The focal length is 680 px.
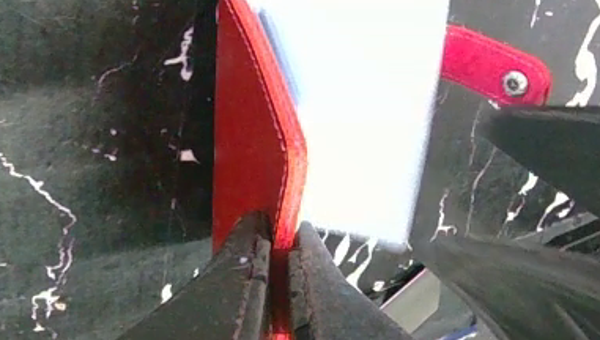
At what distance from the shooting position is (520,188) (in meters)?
0.352

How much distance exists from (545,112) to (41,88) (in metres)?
0.157

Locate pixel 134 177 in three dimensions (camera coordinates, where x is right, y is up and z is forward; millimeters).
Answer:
(-50, -2, 205)

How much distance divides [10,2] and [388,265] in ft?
0.694

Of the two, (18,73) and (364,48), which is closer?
(18,73)

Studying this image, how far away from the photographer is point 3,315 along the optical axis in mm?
204

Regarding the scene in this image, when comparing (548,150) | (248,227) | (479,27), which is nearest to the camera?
(248,227)

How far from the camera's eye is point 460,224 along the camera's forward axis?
0.336 meters

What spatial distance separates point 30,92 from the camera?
17.1 centimetres

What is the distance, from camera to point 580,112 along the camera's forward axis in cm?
22.1

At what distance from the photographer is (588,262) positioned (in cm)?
17.4

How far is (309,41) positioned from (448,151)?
0.419 feet

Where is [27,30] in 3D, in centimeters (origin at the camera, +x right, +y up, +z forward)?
(-6.6, 3.4, 16.2)

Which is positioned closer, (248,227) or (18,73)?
(248,227)

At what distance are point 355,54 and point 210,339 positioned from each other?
0.435 ft

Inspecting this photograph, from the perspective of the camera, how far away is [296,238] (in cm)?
12.4

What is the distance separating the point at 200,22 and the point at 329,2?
3.7 cm

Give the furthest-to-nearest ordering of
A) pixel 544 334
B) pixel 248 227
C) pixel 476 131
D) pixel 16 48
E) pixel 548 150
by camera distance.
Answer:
pixel 476 131
pixel 548 150
pixel 544 334
pixel 16 48
pixel 248 227

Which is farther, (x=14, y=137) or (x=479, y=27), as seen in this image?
(x=479, y=27)

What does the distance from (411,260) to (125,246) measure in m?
0.157

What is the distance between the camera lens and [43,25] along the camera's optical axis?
16.4 centimetres

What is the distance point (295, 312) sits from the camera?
93 millimetres

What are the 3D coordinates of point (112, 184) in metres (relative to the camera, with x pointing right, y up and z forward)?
(-0.056, -0.004, 0.202)
